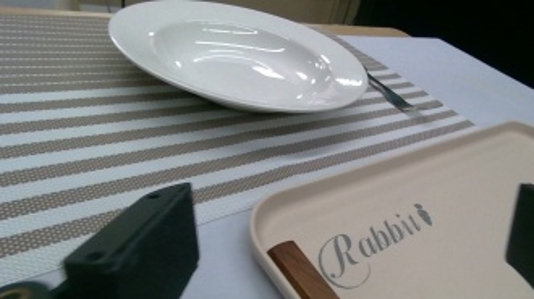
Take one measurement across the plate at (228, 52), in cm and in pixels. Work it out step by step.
Actual span ≈ 20.1 cm
Edge pixels: (108, 25), (364, 89)
Apparent span = √((364 − 108)² + (89 − 25)²) = 264 px
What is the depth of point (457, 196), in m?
0.27
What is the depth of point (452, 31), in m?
1.30
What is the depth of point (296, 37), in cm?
36.8
